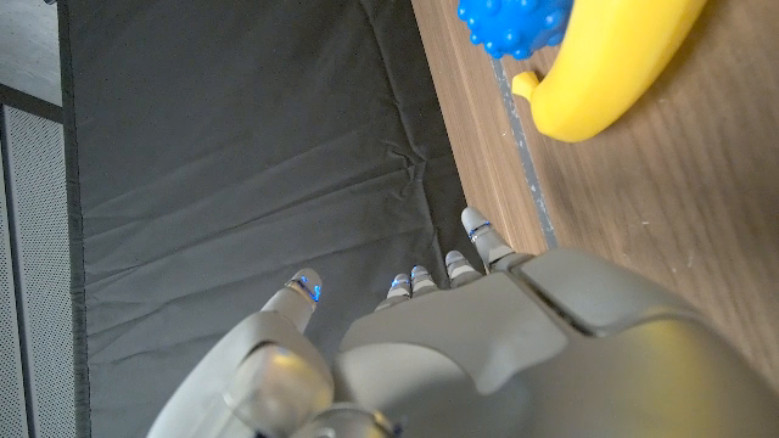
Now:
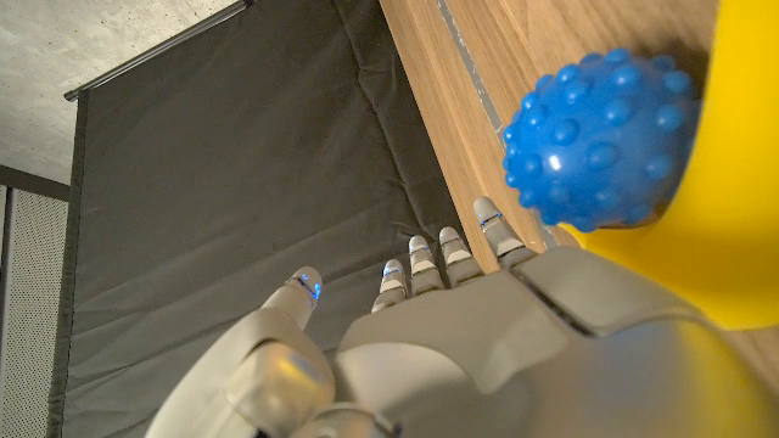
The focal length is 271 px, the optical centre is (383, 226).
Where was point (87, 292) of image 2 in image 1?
[92, 200]
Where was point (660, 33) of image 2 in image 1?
out of view
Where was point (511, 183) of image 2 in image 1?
[462, 11]
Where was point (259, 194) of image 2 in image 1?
[253, 109]
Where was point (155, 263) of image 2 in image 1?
[155, 174]
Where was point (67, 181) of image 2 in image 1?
[57, 100]
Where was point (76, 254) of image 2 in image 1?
[77, 164]
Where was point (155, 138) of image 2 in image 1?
[143, 47]
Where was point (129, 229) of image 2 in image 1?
[126, 141]
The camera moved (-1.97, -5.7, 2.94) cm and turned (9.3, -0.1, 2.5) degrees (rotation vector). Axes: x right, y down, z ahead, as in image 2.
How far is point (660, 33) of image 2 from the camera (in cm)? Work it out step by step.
In image 1: out of view, so can't triangulate
Depth by eye ≈ 9.8 cm
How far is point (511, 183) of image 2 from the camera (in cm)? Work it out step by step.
In image 1: (462, 11)
Lens distortion: small, but non-square pixels can throw off triangulation
Depth by eye ≈ 11.3 cm
